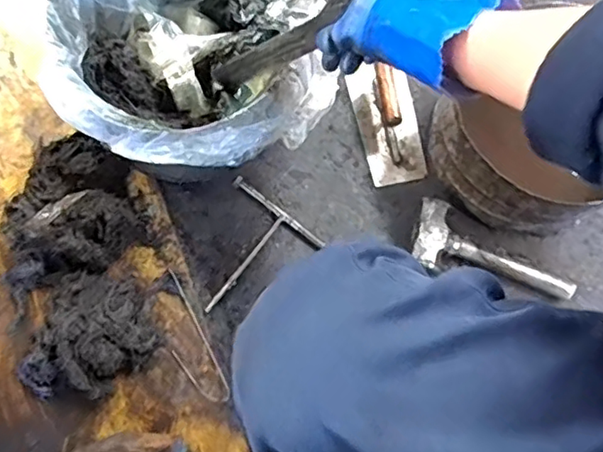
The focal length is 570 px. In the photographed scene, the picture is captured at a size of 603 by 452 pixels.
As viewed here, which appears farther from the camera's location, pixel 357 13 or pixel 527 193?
pixel 527 193

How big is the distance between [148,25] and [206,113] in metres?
0.14

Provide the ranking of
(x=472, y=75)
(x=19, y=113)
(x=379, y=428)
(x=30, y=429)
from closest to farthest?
(x=379, y=428)
(x=472, y=75)
(x=30, y=429)
(x=19, y=113)

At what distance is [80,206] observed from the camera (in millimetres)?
723

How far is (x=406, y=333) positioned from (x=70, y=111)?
0.53 m

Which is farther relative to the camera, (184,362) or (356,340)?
(184,362)

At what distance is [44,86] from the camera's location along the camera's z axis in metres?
0.64

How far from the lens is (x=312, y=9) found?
68.3 centimetres

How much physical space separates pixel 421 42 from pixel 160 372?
1.714 ft

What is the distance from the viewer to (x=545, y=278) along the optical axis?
2.533ft

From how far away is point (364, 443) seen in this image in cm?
27.9

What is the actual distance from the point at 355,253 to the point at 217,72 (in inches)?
18.61

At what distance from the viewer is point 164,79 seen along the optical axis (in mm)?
746

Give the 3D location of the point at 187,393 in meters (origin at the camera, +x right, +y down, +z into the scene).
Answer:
(-0.151, 0.222, 0.738)

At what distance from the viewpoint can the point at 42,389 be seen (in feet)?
2.36

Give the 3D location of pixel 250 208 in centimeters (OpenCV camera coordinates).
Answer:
(-7.3, -2.4, 80.3)

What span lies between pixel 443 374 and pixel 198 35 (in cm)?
61.3

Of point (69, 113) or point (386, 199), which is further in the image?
point (386, 199)

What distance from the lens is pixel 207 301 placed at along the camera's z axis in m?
0.77

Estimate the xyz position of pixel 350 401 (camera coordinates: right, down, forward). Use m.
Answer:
(0.024, 0.086, 0.277)

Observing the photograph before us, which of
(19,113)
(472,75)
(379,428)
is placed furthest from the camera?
(19,113)

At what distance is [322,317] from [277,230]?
1.674ft

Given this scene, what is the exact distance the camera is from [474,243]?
78.2 centimetres
